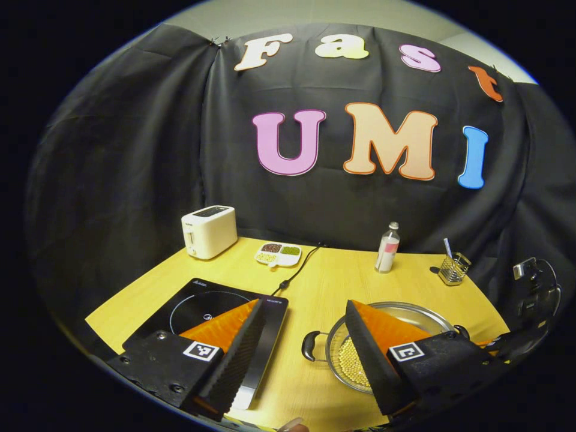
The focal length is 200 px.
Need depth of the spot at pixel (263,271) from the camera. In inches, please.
22.5 in
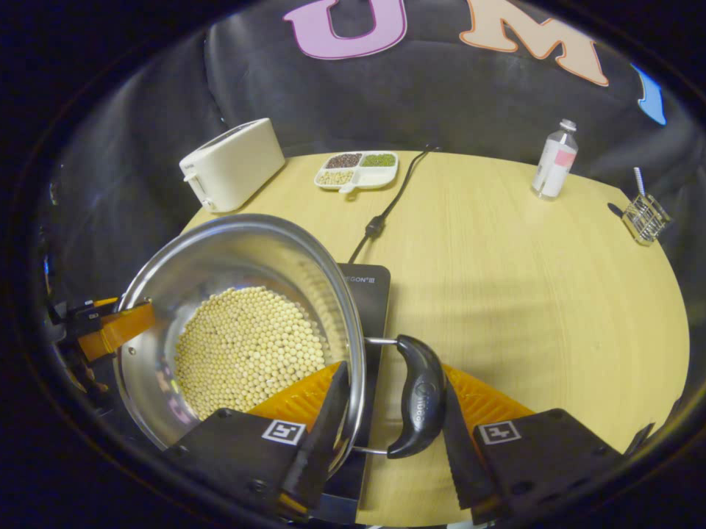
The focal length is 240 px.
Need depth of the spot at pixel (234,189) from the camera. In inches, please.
15.0 in
